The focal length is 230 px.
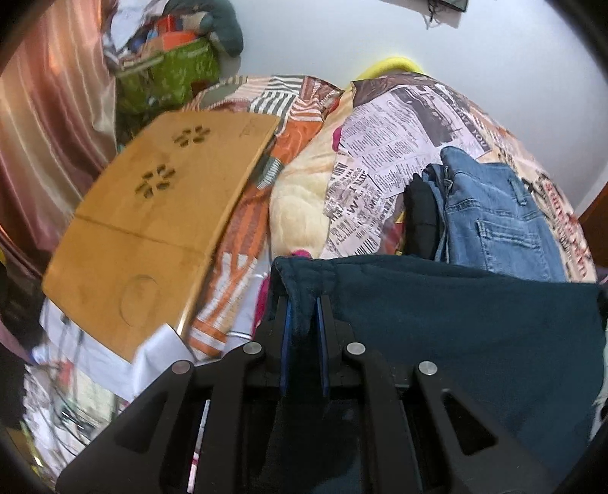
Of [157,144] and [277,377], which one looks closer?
[277,377]

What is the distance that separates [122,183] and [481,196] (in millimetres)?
557

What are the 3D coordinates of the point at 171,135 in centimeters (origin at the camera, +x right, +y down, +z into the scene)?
(-28.3, -23.4, 39.6)

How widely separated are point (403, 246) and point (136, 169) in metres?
0.469

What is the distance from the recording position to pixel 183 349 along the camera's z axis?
208 millimetres

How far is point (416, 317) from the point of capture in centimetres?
11.8

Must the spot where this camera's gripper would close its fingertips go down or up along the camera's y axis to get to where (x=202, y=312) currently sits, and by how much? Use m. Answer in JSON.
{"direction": "down", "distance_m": 0.050}

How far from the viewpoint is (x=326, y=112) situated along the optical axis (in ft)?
1.873

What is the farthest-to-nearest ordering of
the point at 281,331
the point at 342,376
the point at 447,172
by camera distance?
the point at 447,172
the point at 281,331
the point at 342,376

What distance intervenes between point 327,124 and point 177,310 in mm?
497

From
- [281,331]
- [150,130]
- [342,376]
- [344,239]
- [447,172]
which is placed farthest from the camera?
[150,130]

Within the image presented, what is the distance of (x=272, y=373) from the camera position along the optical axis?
2.65 inches

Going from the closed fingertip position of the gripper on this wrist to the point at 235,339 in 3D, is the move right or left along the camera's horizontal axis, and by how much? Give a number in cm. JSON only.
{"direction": "left", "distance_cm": 7.9}

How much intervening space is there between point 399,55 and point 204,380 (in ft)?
4.493

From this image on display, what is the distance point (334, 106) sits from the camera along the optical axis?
1.702 ft

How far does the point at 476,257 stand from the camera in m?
0.192

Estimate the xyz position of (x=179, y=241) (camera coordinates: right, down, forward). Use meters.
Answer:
(-0.162, -0.005, 0.273)

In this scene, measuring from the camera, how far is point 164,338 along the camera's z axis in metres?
0.191

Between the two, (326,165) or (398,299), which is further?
(326,165)

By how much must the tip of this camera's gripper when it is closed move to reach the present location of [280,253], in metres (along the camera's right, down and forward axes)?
(-0.026, -0.027, 0.121)

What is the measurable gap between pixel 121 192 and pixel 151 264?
0.178 metres

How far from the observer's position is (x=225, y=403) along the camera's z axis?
0.050m

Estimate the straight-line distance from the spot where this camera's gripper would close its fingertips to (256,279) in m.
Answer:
0.171

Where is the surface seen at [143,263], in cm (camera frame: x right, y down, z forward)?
(-20.9, 2.3, 25.2)

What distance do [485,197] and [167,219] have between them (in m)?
0.423

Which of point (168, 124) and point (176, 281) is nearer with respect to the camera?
point (176, 281)

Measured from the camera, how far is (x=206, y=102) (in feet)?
1.796
